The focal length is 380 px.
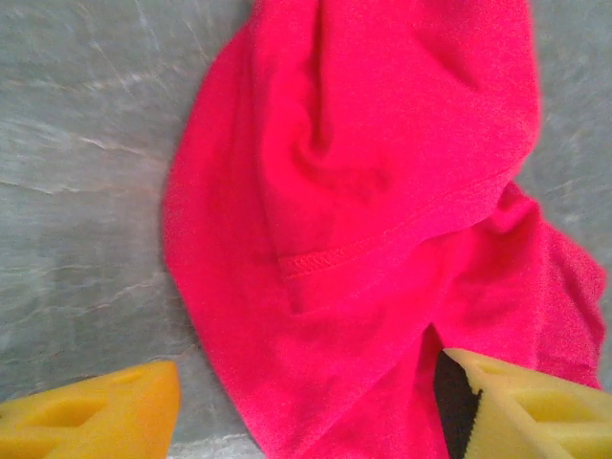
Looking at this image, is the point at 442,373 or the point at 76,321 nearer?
the point at 442,373

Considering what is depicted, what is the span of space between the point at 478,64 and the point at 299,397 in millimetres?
174

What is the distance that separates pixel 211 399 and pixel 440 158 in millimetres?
150

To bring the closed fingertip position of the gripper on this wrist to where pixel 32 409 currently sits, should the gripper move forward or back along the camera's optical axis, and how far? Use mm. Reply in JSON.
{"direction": "back", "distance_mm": 26}

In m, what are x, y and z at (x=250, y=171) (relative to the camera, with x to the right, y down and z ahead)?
(-0.022, -0.025, 0.163)

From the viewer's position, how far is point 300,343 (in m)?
0.17

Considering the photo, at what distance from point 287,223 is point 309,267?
0.02 meters

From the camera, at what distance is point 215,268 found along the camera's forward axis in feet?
0.55

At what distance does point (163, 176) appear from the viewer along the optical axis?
17.1 cm

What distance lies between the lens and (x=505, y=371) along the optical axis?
77 mm

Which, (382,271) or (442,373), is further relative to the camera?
(382,271)

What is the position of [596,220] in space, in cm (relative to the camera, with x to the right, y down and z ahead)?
(28.4, -1.0, 35.9)

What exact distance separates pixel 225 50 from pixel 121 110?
0.183 ft

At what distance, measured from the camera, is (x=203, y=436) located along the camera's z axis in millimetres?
175

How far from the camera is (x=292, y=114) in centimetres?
15.5

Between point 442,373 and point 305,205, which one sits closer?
point 442,373

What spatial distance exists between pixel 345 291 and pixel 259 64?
10.1 cm

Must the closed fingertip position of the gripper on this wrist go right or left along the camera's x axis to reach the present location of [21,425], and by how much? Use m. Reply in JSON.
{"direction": "left", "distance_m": 0.049}

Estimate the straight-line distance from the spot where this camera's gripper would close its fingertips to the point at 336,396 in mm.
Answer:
82

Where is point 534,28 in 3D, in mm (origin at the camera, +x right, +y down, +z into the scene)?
(201, -174, 321)

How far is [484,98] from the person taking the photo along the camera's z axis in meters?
0.17

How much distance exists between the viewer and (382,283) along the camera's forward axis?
0.17m

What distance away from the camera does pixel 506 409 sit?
0.06 meters

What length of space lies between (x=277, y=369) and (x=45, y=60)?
0.16 m

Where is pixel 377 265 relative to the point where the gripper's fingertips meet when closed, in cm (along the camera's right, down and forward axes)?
(2.8, -2.1, 5.1)
